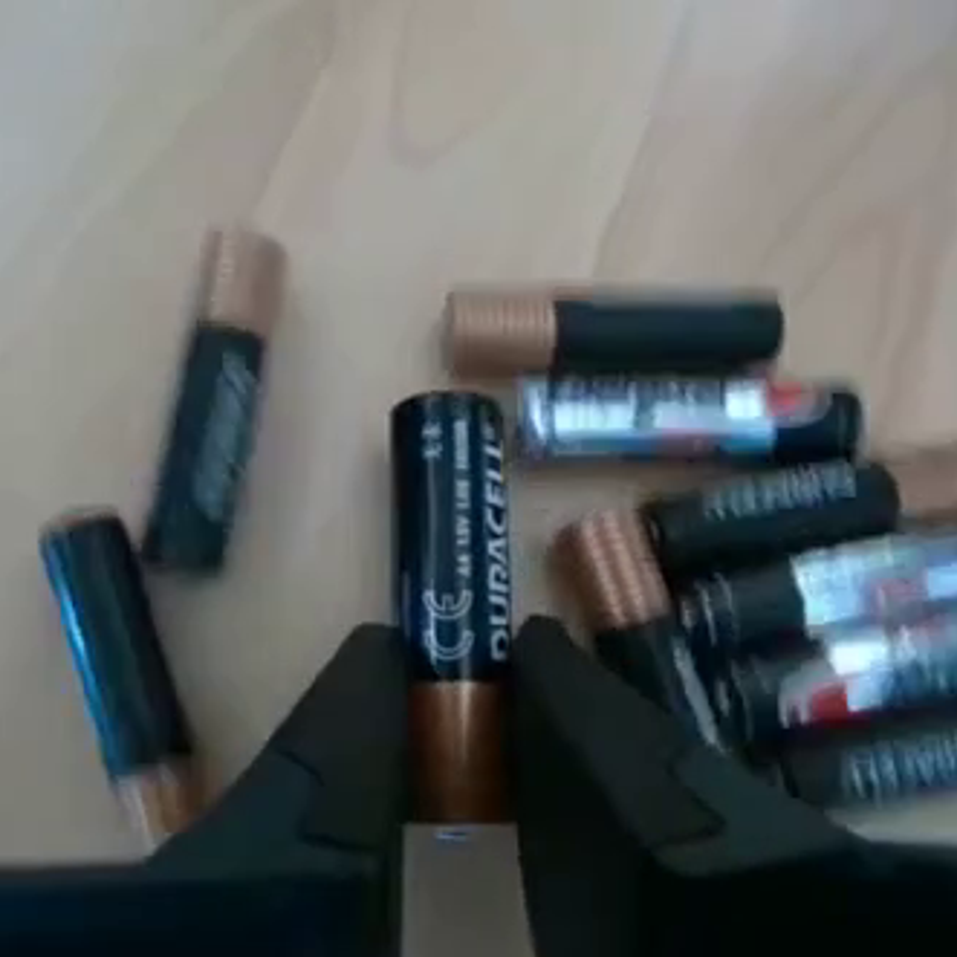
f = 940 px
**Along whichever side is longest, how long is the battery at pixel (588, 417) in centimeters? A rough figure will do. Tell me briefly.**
My estimate is 4cm.

